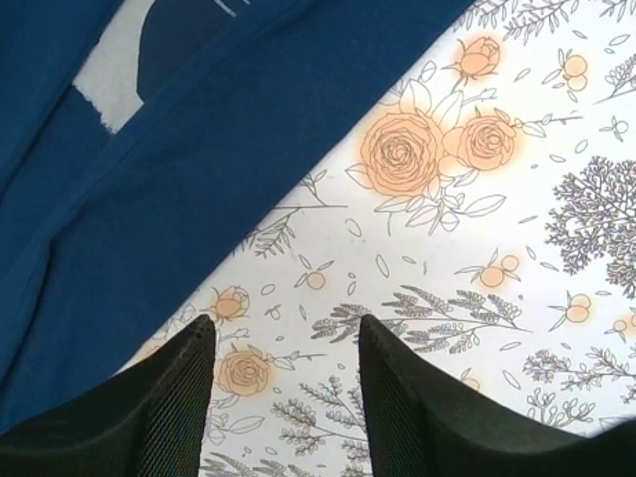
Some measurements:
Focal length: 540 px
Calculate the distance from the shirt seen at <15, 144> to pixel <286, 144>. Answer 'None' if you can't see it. 13.9 centimetres
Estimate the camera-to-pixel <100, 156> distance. 27.3 centimetres
